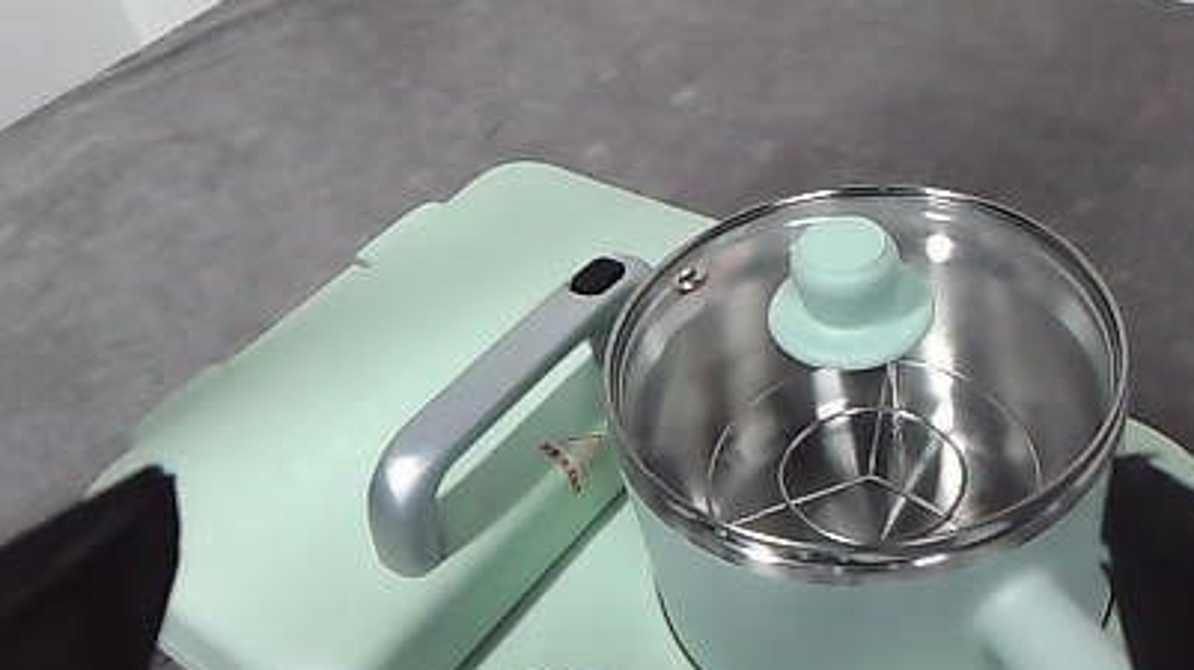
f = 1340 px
Prompt: To make the lid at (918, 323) bump the chrome handle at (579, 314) by a sideways shove, should the shove go leftward or rightward, as the camera sees it?
Response: leftward

Prompt: Suppose the lid and the chrome handle switched positions. On which side of the lid would the chrome handle then be, right or left?
Response: right

